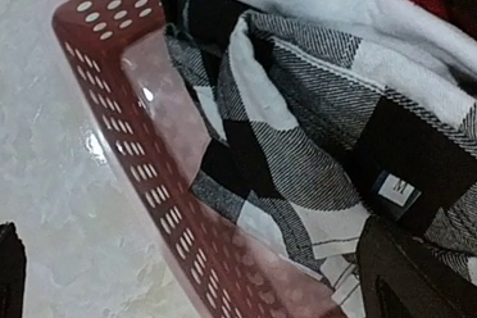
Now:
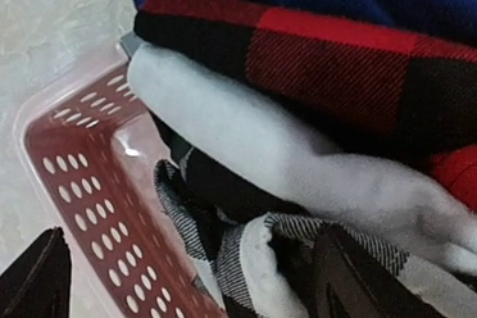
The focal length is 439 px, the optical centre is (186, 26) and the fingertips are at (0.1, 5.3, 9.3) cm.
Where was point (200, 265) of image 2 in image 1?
[203, 92]
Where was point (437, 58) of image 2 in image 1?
out of view
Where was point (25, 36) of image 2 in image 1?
out of view
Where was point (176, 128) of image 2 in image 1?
out of view
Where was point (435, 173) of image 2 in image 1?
out of view
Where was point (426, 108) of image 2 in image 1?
out of view
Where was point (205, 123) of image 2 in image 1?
out of view
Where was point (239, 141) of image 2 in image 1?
out of view
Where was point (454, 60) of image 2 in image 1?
out of view
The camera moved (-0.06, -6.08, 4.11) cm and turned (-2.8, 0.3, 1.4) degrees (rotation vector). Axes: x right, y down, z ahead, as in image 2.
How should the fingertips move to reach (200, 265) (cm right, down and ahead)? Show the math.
Same point in image 1: (203, 92)
Lens distortion: too large to triangulate
Depth ≈ 12.5 cm
Right of the camera ≈ 0.4 cm
Down from the camera ≈ 7.6 cm
Offset = (right, down, depth) - fingertips = (0.4, 7.6, 12.5) - (0.1, 5.3, 9.3) = (0.3, 2.3, 3.2) cm
Would the fingertips close on that exact spot? no
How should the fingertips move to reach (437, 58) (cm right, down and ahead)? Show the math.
Same point in image 1: out of view, so can't triangulate
Depth ≈ 8.7 cm
Right of the camera ≈ 5.6 cm
Down from the camera ≈ 0.7 cm
Offset = (right, down, depth) - fingertips = (5.6, 0.7, 8.7) - (0.1, 5.3, 9.3) = (5.5, -4.6, -0.6) cm
Would the fingertips close on that exact spot? no
